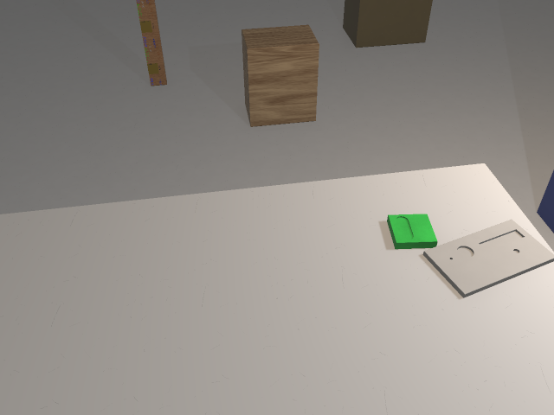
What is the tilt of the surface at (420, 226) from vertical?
Approx. 90°.
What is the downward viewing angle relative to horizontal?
Approx. 40°.
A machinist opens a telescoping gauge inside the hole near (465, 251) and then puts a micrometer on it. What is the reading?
Approx. 0.03 metres.
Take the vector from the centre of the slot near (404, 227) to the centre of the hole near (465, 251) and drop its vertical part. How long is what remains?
Approx. 0.12 metres.
